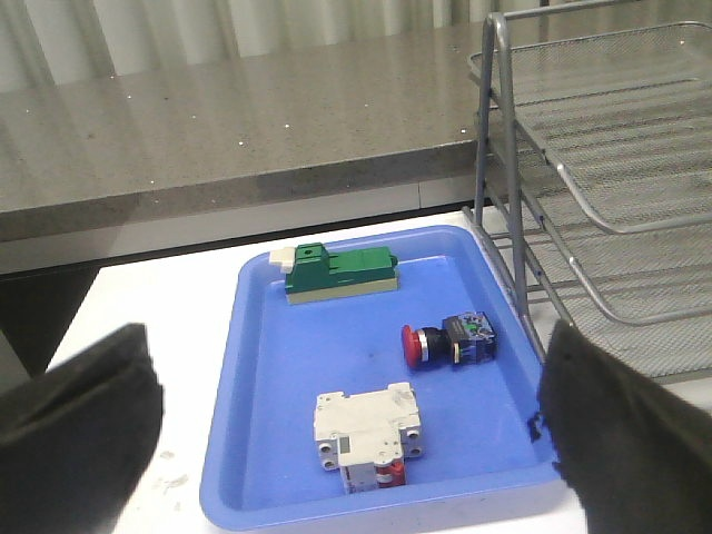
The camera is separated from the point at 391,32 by 1189 mm.
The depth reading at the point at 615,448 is 79 mm.
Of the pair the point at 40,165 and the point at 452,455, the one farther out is the point at 40,165.
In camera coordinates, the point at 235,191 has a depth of 668 mm.
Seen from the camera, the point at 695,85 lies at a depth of 536 mm.
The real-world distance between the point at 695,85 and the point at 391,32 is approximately 764 mm.
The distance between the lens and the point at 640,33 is 609 mm.
